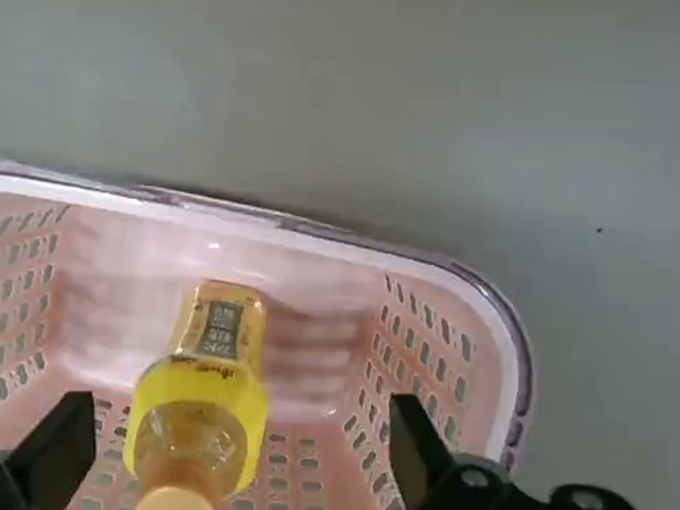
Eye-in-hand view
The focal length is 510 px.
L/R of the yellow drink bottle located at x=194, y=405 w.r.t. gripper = Left.
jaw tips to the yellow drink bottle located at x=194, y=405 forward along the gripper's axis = 55mm.
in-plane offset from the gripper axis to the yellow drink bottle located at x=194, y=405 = 25mm left / 28mm down.
